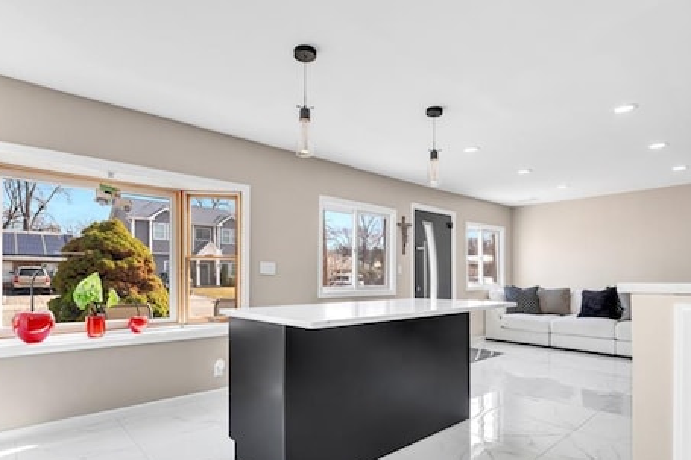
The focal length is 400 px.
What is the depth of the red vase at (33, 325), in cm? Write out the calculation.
Opposite edges: (12, 325), (54, 325)
Physical size: about 28.9 cm
Size in the image = 54 - 12 = 42 px
Depth = focal length * physical size / size in the image = 400 * 28.9 / 42 = 275.2 cm
